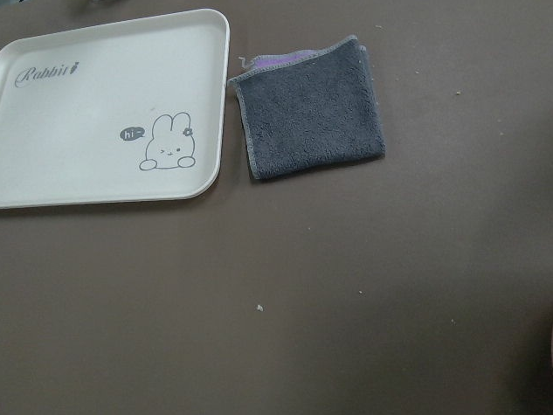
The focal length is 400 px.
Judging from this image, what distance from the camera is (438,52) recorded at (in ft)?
1.240

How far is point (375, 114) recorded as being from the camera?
358 millimetres

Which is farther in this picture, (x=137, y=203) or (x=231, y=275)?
(x=137, y=203)

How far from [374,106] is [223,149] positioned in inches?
5.81

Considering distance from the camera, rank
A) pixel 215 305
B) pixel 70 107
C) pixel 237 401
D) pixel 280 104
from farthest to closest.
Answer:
pixel 70 107
pixel 280 104
pixel 215 305
pixel 237 401

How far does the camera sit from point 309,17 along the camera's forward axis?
16.72 inches

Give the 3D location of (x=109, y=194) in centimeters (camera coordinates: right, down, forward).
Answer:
(-16.7, -1.3, 40.4)

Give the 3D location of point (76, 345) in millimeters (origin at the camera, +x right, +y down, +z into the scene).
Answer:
(-179, 124, 361)

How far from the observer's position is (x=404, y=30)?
1.294 feet

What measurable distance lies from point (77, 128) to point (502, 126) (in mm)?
423

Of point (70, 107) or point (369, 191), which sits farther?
point (70, 107)

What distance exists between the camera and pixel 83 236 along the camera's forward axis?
1.304 ft

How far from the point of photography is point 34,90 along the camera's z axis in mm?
476

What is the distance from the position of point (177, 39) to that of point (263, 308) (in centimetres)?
31.3

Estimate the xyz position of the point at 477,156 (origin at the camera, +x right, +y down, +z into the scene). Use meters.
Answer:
(0.168, -0.042, 0.338)

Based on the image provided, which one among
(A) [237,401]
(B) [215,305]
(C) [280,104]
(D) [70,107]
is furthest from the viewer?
(D) [70,107]

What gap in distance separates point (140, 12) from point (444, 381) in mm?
497

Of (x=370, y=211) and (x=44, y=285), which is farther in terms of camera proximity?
(x=44, y=285)

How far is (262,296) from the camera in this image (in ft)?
1.114

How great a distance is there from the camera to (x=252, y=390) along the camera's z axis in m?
0.317

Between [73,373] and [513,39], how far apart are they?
49.4 centimetres

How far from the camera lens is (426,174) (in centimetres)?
34.3

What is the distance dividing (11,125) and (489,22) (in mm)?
520
